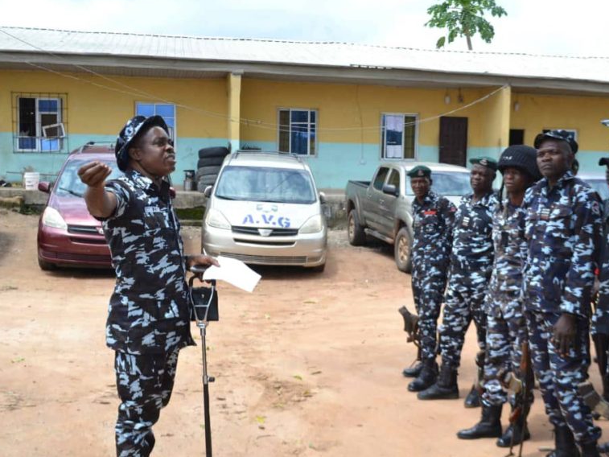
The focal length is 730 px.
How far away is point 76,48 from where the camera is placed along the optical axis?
16640mm

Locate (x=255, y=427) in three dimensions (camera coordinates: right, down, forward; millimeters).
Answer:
(-345, 1401, 5127)

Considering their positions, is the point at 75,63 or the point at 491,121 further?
the point at 491,121

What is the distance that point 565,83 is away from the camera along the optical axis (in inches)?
699

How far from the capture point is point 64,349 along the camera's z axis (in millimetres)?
6957

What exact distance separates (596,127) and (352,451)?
58.4ft

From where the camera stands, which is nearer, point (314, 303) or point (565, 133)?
point (565, 133)

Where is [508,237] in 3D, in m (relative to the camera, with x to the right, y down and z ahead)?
(1.31, 0.06, 4.62)

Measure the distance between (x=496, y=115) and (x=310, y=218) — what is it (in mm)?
8856

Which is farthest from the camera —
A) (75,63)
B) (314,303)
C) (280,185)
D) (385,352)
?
(75,63)

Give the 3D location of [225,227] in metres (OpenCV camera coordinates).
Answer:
(-1.18, -0.02, 10.96)

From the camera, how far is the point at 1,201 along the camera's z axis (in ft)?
49.7

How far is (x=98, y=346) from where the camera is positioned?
7124 mm

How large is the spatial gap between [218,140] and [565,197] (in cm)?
1447

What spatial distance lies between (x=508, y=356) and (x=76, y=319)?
5.23m

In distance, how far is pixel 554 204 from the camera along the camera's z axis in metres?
4.07

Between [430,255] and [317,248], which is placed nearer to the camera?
[430,255]

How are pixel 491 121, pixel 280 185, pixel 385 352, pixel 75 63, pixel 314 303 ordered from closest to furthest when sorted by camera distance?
pixel 385 352 → pixel 314 303 → pixel 280 185 → pixel 75 63 → pixel 491 121

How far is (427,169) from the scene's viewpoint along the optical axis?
5.88 metres

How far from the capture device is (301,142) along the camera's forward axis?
18629 mm

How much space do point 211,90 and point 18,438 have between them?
13921 millimetres

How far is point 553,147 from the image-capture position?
13.4 feet

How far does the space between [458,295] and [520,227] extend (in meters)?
1.02
